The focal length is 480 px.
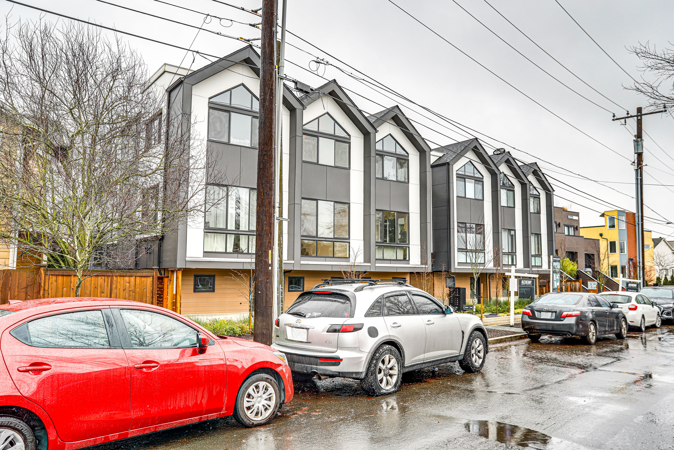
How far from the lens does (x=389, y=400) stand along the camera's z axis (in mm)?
7137

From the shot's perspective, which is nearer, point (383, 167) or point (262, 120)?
point (262, 120)

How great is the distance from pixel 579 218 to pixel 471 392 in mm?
46140

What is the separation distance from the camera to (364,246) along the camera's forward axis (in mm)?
20891

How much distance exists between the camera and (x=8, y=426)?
3973mm

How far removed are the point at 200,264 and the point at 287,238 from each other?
3.70 m

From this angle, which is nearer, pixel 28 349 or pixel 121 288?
pixel 28 349

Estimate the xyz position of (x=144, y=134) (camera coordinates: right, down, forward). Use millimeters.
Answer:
(-4860, -2294, 12039)

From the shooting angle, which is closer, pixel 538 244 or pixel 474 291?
pixel 474 291

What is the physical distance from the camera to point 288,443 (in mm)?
5266

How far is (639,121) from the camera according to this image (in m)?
26.7

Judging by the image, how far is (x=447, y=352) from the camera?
8648mm

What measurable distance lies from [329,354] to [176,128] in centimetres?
867

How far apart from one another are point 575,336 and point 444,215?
13.1 m

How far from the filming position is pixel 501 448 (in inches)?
202

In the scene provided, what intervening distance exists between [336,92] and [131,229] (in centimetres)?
1167

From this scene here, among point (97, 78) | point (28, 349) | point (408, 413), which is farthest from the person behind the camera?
point (97, 78)

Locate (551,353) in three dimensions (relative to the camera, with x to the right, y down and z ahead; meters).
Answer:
(5.35, 3.20, 11.91)

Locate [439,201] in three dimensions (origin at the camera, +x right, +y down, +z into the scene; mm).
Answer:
(5635, -1292, 26094)

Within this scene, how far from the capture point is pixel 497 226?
2812 cm

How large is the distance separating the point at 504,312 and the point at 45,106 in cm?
2013

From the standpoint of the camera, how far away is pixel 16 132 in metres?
10.5

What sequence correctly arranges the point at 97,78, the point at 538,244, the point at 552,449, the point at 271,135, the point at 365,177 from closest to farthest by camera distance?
the point at 552,449 < the point at 271,135 < the point at 97,78 < the point at 365,177 < the point at 538,244
